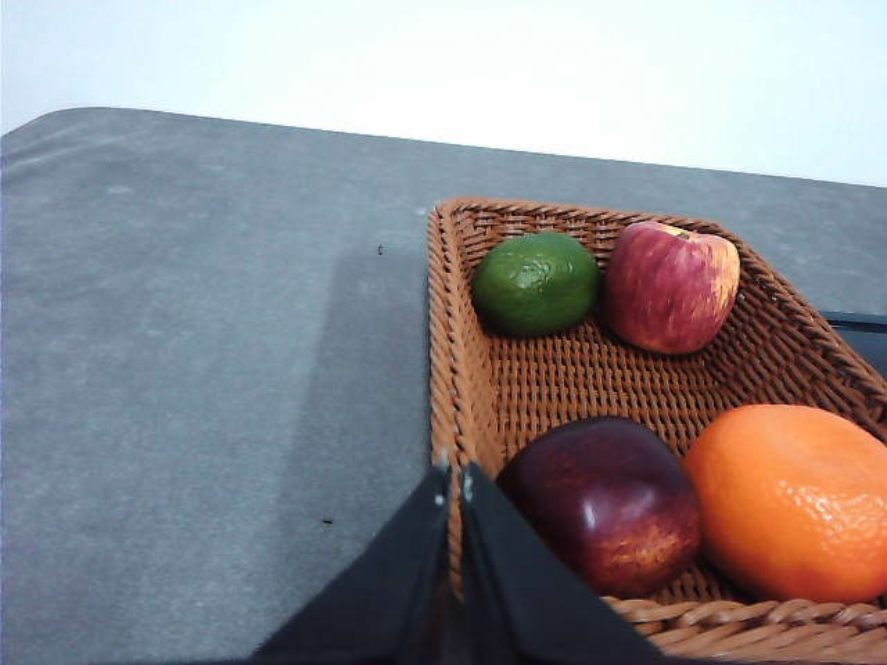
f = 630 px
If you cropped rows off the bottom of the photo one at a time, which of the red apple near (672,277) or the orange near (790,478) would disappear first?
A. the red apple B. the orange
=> B. the orange
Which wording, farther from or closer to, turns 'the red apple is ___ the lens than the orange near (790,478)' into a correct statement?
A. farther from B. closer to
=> A. farther from
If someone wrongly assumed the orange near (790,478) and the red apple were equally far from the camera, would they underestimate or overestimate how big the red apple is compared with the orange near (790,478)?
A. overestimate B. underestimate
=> B. underestimate
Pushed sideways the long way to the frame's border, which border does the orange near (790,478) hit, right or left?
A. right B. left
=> B. left
